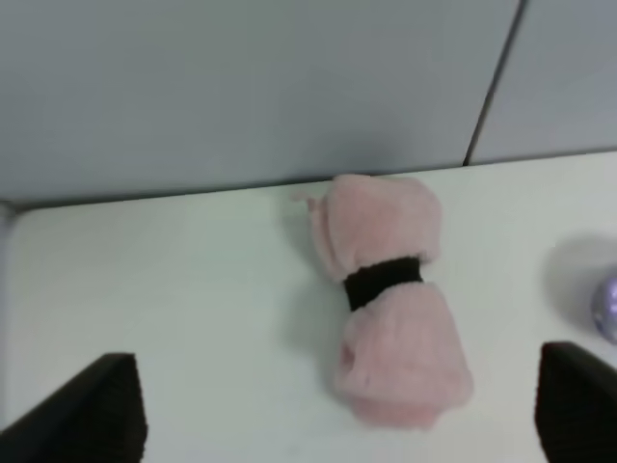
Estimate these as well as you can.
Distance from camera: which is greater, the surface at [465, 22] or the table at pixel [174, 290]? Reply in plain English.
the table at pixel [174, 290]
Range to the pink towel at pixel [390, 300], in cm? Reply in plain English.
It's 36 cm away.
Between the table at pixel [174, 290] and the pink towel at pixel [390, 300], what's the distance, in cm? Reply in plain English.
Approximately 19 cm.
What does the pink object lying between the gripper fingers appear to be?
It appears to be a bundled cloth or small towel.
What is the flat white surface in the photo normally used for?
Supporting items placed on it
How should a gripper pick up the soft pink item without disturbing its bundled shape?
It should close gently across the narrow middle and lift the item straight up.
